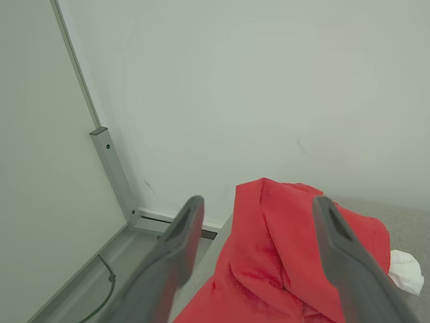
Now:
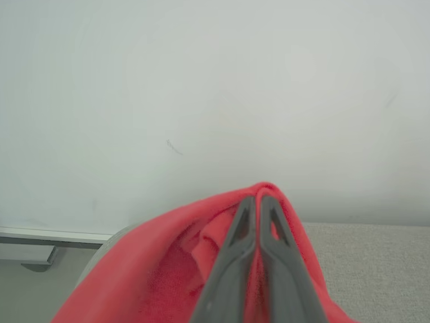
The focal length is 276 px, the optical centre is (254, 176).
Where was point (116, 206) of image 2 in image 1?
hidden
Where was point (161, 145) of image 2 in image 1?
[289, 137]
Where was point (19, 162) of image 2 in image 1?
[181, 152]
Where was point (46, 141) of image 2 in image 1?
[206, 135]
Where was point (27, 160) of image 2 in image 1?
[187, 150]
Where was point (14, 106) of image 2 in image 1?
[194, 107]
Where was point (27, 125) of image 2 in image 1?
[198, 122]
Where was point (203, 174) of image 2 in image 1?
[316, 164]
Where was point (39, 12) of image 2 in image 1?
[234, 42]
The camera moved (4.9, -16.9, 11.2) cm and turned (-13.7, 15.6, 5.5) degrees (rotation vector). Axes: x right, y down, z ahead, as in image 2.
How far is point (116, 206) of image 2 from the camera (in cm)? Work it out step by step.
Same point in image 1: hidden, so can't triangulate
Depth by eye ≈ 56.3 cm
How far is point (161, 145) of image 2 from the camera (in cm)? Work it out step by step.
Same point in image 1: (289, 137)
Lens distortion: small
Without the rotation = (289, 137) rotated by (13.7, -15.6, -5.5) degrees = (205, 66)
Shift in y = 66 − 145 = -79 px
Pixels from centre = 66 − 176 = -110 px
Depth = (focal length × move down − pixels from centre × move ahead) / shift = (276 × (-16.9) − (-110) × 11.2) / (-79) = (-4664.4 − (-1232)) / (-79) = -3432.4 / (-79) = 43.4 cm
